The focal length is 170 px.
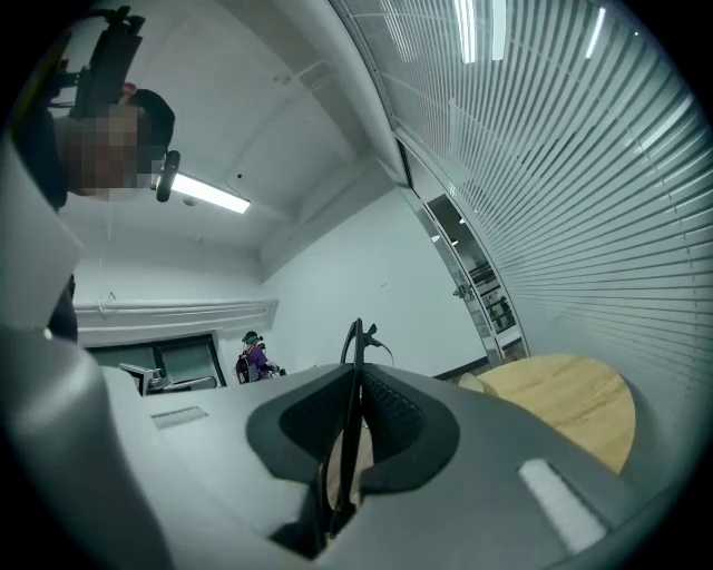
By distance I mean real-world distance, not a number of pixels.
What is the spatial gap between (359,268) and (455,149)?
5.673 ft

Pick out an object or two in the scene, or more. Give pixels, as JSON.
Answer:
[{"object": "glasses", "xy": [358, 344]}]

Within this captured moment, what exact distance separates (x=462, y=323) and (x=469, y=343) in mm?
253

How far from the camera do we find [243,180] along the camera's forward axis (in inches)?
72.53

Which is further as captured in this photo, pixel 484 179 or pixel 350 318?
pixel 350 318

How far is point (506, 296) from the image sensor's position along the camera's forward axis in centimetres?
81.9

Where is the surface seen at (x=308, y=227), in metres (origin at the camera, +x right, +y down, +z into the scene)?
(-0.857, -0.909, 2.710)

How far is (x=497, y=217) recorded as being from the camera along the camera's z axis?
0.62 meters

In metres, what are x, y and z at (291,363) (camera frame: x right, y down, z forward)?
(-1.184, 1.446, 2.670)

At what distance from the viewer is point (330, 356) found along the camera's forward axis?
235.5 cm

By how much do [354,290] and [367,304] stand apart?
0.838 feet

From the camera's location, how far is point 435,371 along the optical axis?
5.881ft

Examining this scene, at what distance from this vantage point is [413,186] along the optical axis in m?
1.89

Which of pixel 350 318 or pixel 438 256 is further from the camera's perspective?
pixel 350 318

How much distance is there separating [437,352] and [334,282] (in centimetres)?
161.4

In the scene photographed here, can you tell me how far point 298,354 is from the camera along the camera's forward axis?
260.2cm

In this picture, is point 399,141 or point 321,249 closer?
point 399,141

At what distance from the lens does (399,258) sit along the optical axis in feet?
6.61
